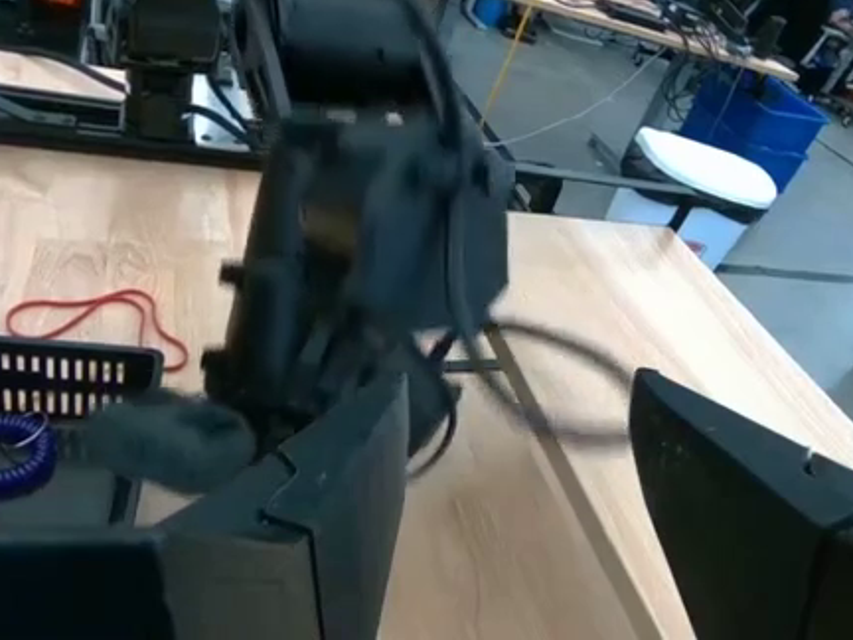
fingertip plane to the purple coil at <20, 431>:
19.5 centimetres
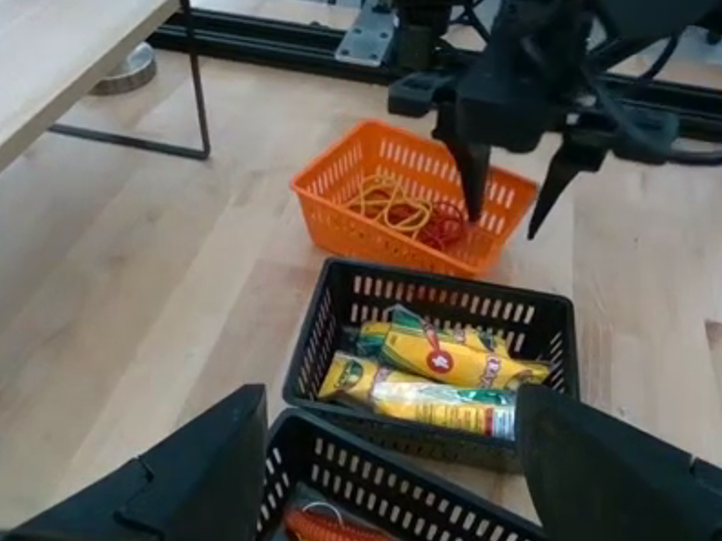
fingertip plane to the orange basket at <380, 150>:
38.8 centimetres
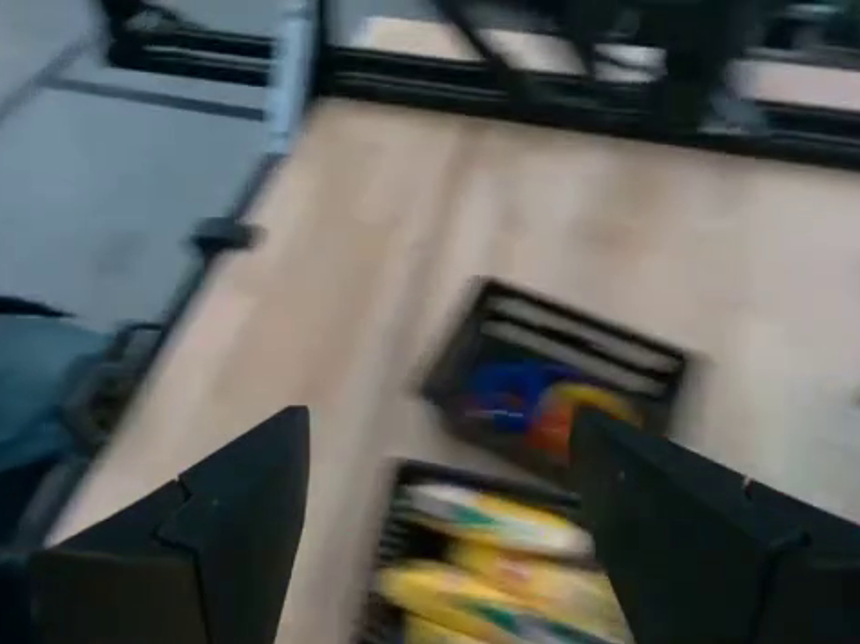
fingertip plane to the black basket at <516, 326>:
30.3 centimetres
